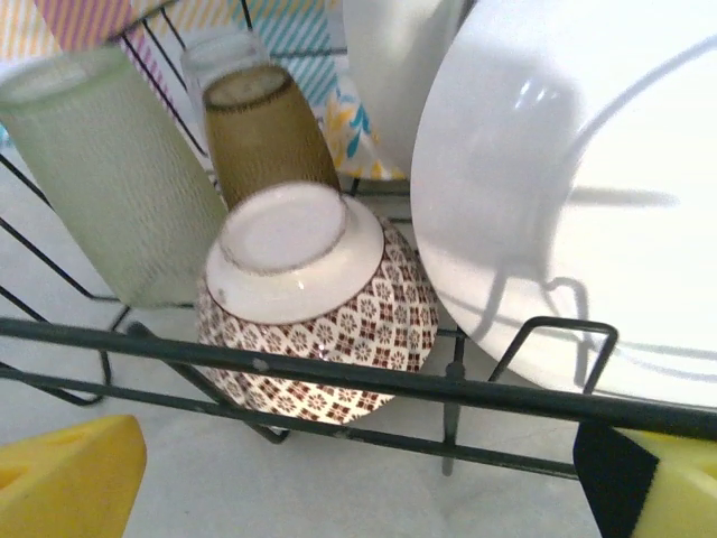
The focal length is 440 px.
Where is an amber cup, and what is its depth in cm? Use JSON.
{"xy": [270, 140], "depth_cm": 22.8}
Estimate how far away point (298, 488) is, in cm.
19.0
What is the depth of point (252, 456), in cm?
20.2
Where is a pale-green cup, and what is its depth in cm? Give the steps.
Pixel: (106, 179)
Edge pixels: (58, 215), (183, 138)
Size in pixels = sqrt((183 - 58)^2 + (215 - 138)^2) = 147 px
Physical size ≈ 6.8 cm
Depth = focal length * physical size / size in pixels = 440 * 6.8 / 147 = 20.4 cm
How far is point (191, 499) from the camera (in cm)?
19.3
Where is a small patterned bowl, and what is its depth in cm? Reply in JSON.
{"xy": [319, 325], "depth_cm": 16.1}
